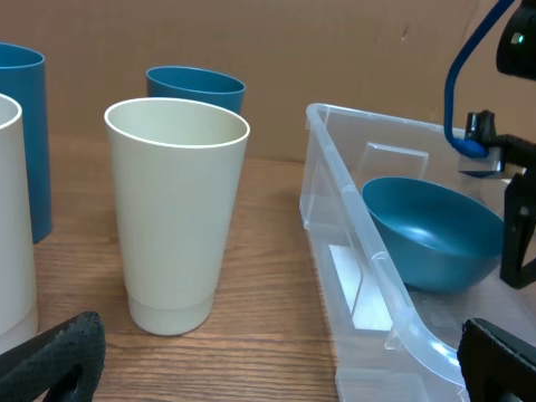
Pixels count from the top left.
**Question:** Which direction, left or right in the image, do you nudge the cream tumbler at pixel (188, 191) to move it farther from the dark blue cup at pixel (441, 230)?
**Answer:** left

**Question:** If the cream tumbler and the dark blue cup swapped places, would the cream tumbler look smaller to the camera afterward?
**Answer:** yes

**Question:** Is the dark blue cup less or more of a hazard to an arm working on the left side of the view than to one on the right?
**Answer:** less

